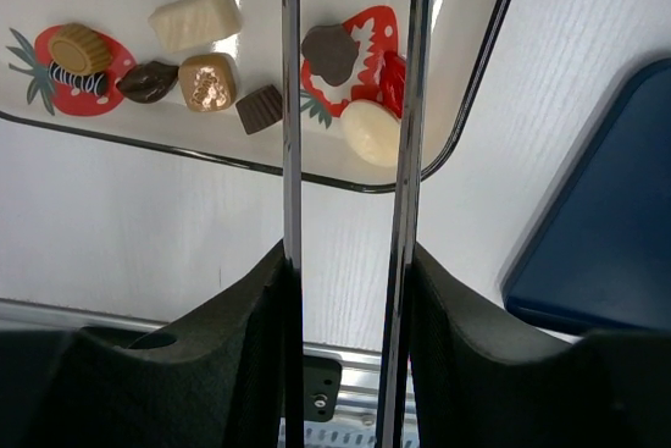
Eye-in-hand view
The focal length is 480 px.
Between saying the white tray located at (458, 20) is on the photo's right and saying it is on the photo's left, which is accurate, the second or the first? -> the first
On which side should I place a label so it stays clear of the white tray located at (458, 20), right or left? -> left
